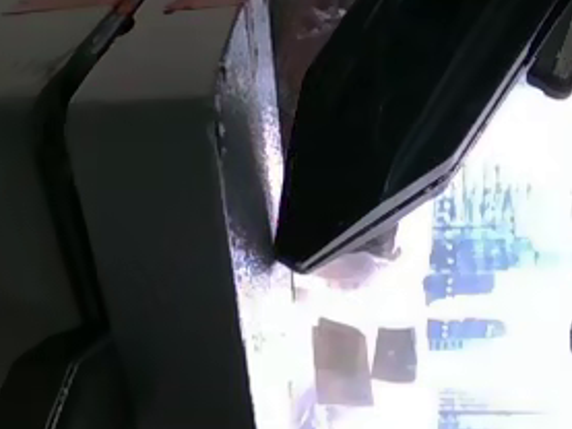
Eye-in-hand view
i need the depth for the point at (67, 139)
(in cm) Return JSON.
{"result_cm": 8.1}

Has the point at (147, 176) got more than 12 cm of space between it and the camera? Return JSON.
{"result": false}

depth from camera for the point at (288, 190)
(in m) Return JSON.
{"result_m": 0.118}

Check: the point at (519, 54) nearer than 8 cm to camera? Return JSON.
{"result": false}

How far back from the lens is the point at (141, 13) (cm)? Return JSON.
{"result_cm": 10.7}

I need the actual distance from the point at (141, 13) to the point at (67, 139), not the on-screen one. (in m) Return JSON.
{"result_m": 0.032}

